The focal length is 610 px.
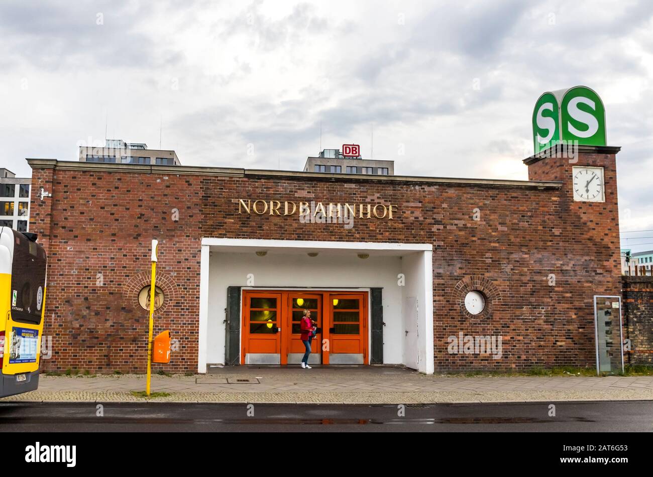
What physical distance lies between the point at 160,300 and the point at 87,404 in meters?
4.92

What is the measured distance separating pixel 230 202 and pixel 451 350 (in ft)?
24.0

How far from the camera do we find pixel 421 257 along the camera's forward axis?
56.9ft

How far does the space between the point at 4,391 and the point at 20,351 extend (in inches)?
31.8

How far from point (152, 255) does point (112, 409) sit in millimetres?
3299

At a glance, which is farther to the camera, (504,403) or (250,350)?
(250,350)

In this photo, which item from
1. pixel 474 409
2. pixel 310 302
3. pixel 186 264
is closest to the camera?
pixel 474 409

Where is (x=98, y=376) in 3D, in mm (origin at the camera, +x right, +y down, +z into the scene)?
(-5619, 3401, 15016)

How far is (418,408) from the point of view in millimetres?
11695

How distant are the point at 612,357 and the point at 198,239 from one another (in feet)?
39.5

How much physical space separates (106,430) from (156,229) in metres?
8.00

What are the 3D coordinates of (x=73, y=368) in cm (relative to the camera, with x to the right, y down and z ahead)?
(-631, 324, 1518)

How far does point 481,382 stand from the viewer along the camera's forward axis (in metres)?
15.4

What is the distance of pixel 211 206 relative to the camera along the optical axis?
16.3m

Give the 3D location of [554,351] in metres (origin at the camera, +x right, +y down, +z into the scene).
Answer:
(6.51, 3.23, 17.36)

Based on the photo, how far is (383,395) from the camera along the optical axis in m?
13.0

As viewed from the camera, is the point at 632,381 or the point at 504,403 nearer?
the point at 504,403

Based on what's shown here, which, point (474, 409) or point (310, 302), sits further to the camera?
point (310, 302)

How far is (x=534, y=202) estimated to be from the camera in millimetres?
17812

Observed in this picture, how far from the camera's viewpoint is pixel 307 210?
16.7 m

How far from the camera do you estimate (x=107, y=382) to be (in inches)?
550

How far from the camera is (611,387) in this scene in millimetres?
14727

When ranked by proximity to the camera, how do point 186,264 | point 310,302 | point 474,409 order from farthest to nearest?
point 310,302 > point 186,264 > point 474,409
